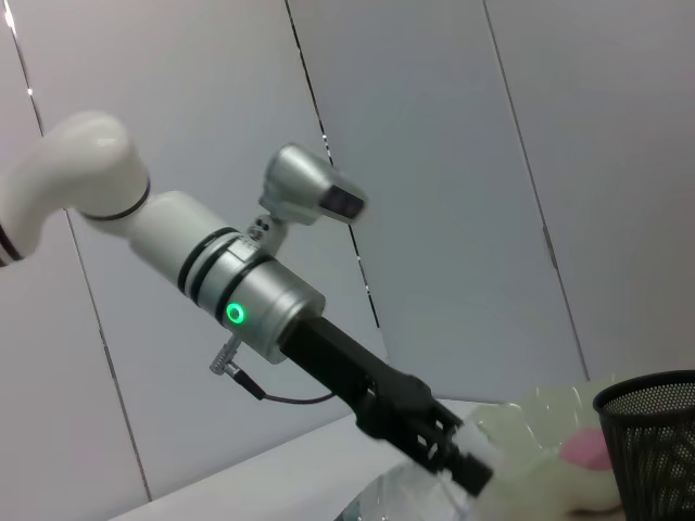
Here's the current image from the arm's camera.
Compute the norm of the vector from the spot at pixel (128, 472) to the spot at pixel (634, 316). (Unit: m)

The actual distance between the spot at pixel (128, 472) and the spot at pixel (634, 316) is close to 0.651 m.

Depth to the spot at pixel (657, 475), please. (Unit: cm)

The spot at pixel (657, 475) lies at roughly 39.4 cm from the camera.

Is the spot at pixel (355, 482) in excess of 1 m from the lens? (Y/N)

N

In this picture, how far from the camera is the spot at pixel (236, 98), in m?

The distance from the camera to the spot at pixel (236, 98) is 0.997 m.

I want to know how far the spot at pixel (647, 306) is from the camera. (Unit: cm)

From the viewpoint of this photo, the spot at pixel (647, 306) is 63.9 cm away.

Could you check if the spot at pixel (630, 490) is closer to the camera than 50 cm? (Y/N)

Y

